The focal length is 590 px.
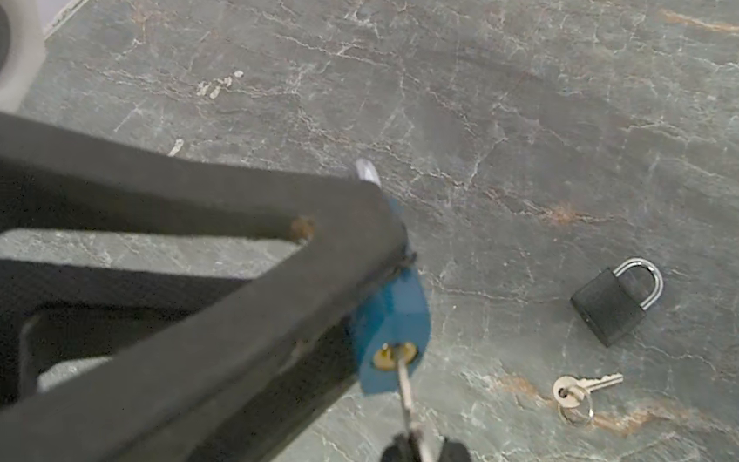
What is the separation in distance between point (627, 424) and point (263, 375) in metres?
0.292

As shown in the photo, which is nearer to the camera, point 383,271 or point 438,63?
point 383,271

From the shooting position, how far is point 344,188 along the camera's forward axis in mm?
105

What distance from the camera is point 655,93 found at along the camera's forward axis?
0.375 meters

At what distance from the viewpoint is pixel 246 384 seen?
8.4cm

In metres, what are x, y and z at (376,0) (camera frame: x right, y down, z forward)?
(0.008, -0.171, 0.444)

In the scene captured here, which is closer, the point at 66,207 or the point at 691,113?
the point at 66,207

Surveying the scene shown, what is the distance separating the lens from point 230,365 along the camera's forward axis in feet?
0.265

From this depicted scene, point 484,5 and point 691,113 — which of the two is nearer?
point 691,113

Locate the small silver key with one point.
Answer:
(403, 397)

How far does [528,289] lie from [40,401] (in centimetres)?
31.3

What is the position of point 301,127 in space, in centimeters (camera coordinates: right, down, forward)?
(-4.6, -7.1, 41.9)

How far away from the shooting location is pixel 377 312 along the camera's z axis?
0.336 feet

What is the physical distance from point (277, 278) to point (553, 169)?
12.45 inches

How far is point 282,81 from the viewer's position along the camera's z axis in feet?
1.427

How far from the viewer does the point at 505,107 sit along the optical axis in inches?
15.48

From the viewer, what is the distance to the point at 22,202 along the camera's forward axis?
0.091 m
